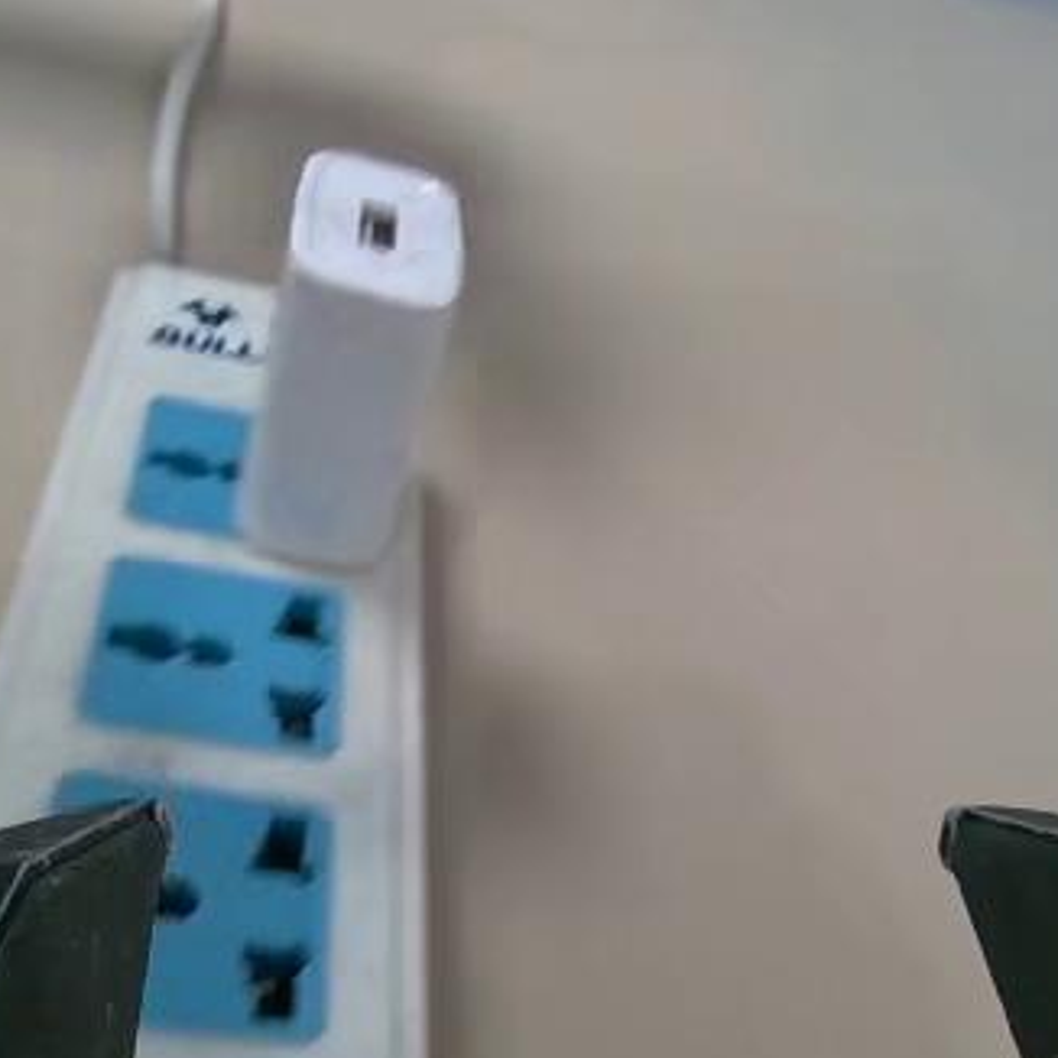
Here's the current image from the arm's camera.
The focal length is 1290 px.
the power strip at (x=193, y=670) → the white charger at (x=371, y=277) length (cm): 6
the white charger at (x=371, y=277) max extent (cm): 6
